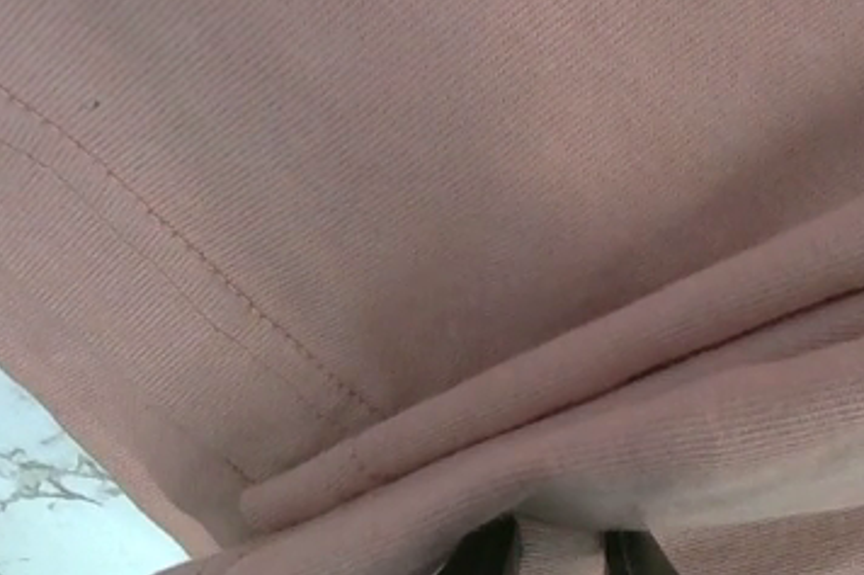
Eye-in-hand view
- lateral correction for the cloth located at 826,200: Right.
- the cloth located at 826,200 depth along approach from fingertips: 1.6 cm.
